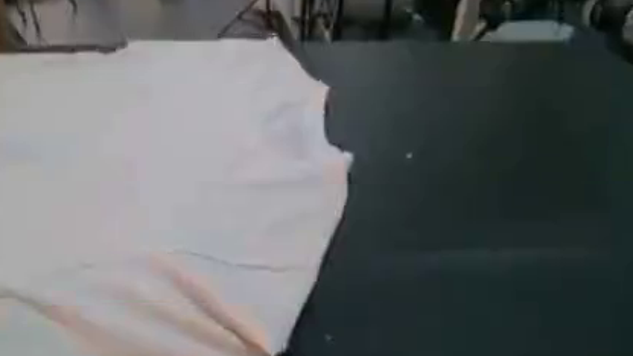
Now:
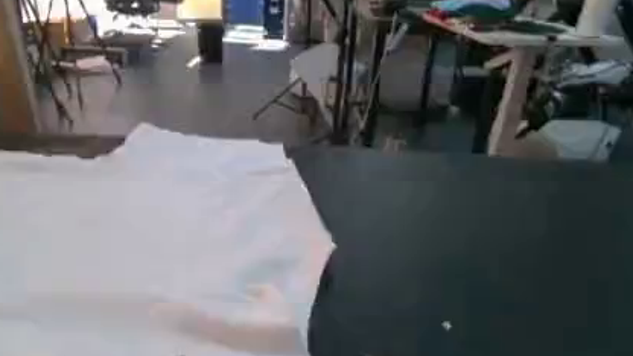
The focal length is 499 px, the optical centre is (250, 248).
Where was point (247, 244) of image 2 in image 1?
[251, 116]
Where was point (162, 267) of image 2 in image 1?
[189, 134]
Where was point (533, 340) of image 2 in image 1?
[468, 162]
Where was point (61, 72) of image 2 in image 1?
out of view
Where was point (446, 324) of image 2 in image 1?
[406, 157]
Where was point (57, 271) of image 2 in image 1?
[107, 143]
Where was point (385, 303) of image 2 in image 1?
[362, 147]
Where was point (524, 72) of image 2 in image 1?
out of view
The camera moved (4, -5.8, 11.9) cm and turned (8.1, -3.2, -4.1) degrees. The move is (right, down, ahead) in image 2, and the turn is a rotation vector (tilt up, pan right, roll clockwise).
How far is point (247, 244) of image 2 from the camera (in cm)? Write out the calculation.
In image 1: (251, 116)
Lens distortion: small
Without the rotation = (251, 116) rotated by (-8.1, 3.2, 4.1) degrees = (285, 190)
Shift in y = 190 − 244 = -54 px
Pixels from centre = 190 − 248 = -58 px
Depth = (focal length × move down − pixels from centre × move ahead) / shift = (499 × (-5.8) − (-58) × 11.9) / (-54) = (-2894.2 − (-690.2)) / (-54) = -2204 / (-54) = 40.8 cm
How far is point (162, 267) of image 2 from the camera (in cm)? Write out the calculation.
In image 1: (189, 134)
Lens distortion: small
Without the rotation = (189, 134) rotated by (-8.1, 3.2, 4.1) degrees = (224, 204)
Shift in y = 204 − 267 = -63 px
Pixels from centre = 204 − 248 = -44 px
Depth = (focal length × move down − pixels from centre × move ahead) / shift = (499 × (-5.8) − (-44) × 11.9) / (-63) = (-2894.2 − (-523.6)) / (-63) = -2370.6 / (-63) = 37.6 cm
